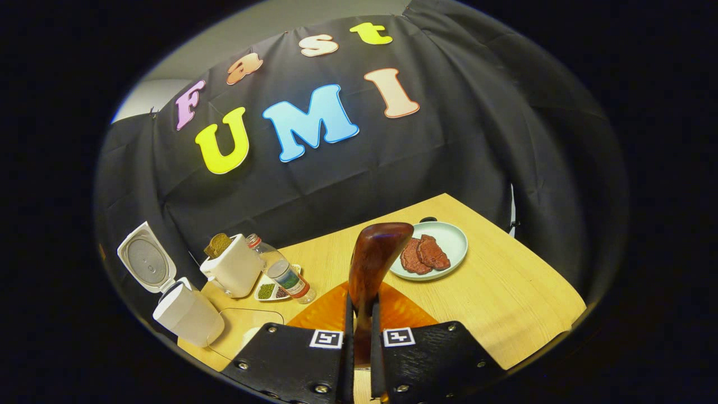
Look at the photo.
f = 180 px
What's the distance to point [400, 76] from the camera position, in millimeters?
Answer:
approx. 609 mm
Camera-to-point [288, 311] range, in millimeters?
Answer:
approx. 348 mm
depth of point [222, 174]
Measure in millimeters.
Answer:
approx. 669 mm
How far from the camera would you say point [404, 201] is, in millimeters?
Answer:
approx. 783 mm
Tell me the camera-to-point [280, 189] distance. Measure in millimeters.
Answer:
approx. 728 mm
